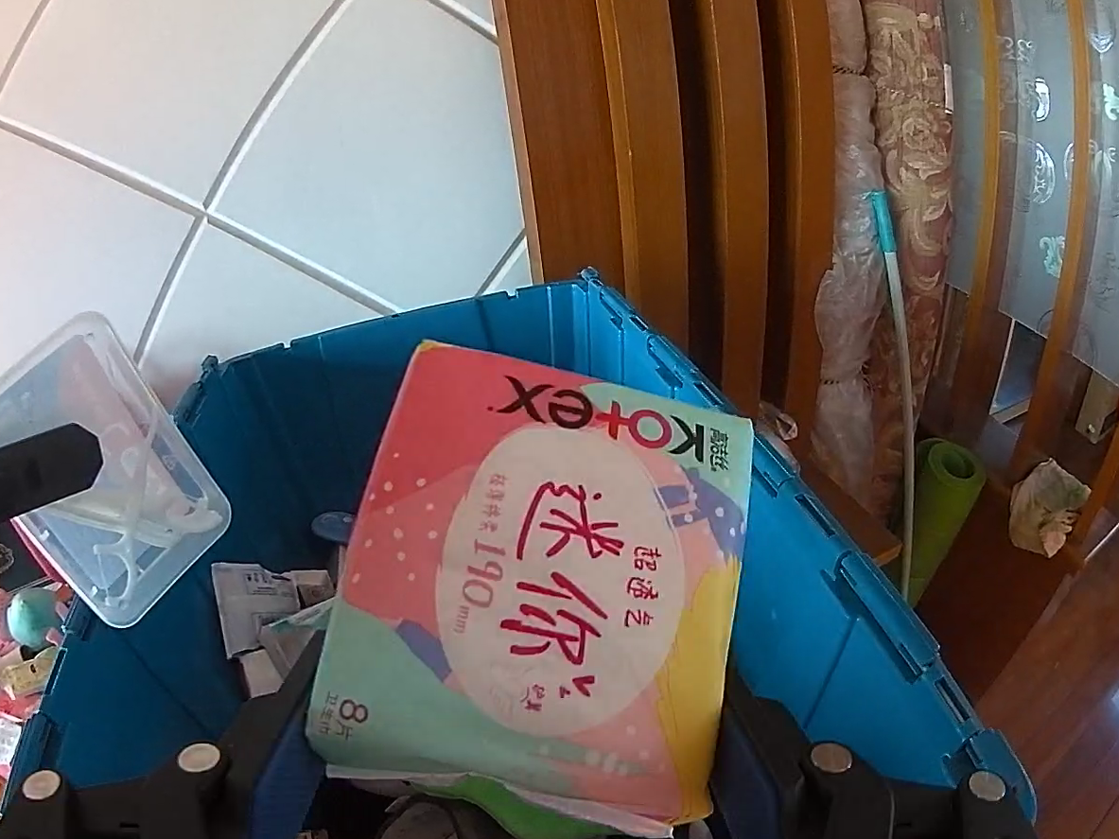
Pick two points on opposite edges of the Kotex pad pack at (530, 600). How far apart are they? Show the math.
Actual size: about 7.0 cm
Edges: (344, 556), (727, 647)
Apparent size = sqrt((727 - 344)^2 + (647 - 556)^2) = 394 px
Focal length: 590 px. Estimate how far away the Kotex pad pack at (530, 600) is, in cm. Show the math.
Distance from the camera = focal length * actual size / apparent size = 590 * 7.0 / 394 = 10.5 cm
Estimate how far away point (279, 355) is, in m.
0.55
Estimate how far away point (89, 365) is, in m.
0.13
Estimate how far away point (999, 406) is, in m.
1.07
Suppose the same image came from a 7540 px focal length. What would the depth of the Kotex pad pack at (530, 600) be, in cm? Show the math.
Distance from the camera = focal length * actual size / apparent size = 7540 * 7.0 / 394 = 134.0 cm
